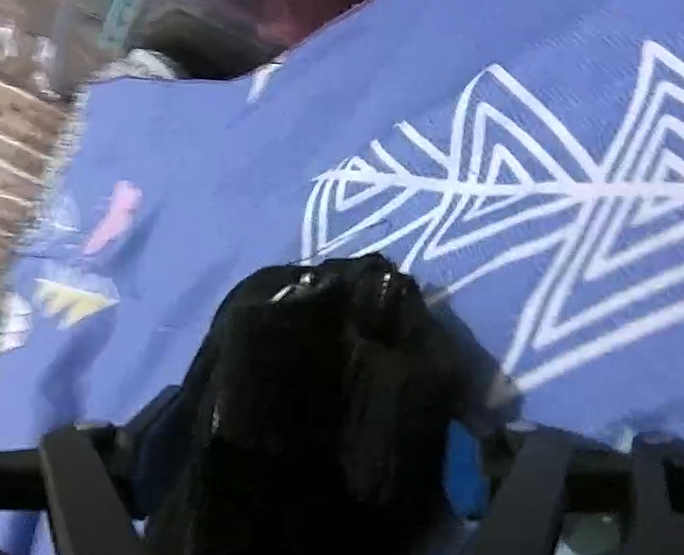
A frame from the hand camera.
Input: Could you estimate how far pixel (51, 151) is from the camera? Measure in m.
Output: 1.147m
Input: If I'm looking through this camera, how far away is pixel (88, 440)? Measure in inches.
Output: 3.3in
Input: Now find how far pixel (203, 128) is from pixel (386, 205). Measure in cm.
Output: 28.9cm
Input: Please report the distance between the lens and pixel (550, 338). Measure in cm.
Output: 13.2cm
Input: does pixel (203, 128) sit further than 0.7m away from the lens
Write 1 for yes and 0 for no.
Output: 0
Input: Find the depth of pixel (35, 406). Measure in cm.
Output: 50.1cm
